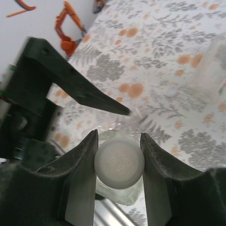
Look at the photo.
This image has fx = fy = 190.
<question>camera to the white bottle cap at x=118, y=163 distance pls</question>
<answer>114mm</answer>
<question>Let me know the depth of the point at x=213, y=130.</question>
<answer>352mm</answer>
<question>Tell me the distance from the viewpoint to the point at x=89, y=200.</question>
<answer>100mm</answer>
